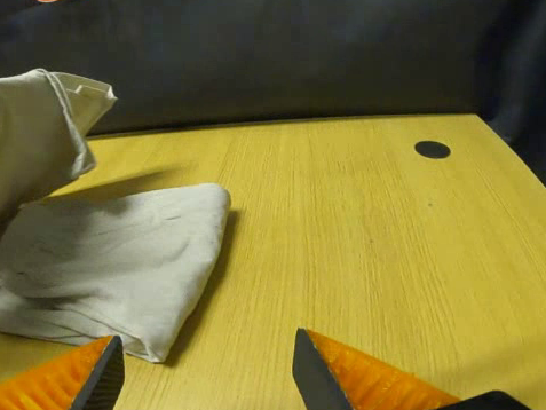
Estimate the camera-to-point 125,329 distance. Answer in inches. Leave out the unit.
10.3
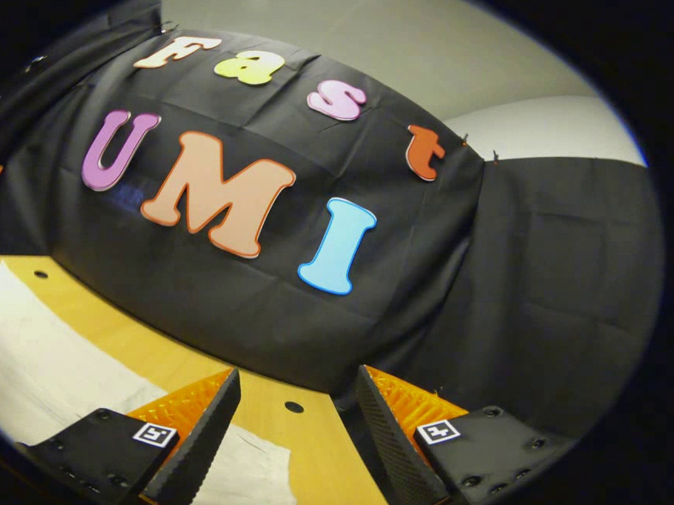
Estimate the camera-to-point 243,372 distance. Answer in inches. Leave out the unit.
25.2
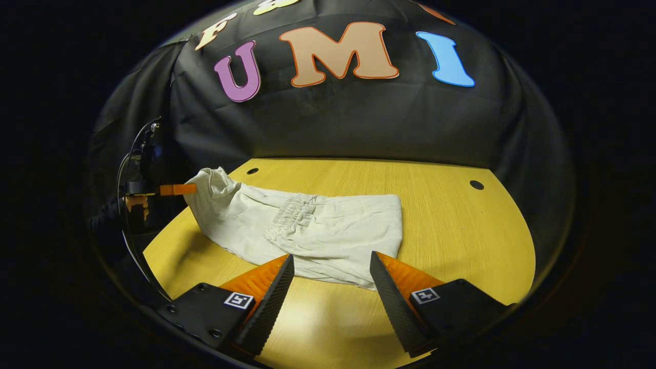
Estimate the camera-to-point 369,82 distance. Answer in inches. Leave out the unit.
16.2
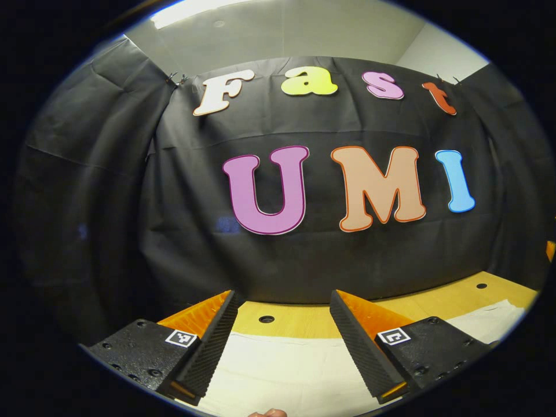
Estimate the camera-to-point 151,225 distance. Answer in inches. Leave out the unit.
25.5
